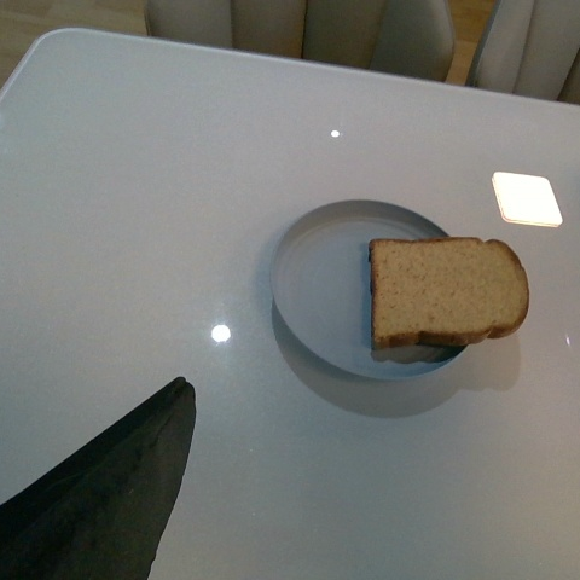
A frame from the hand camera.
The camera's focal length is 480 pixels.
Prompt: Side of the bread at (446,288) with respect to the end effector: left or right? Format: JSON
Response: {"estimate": "right"}

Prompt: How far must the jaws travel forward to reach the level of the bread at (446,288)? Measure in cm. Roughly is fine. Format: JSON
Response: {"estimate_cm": 31}

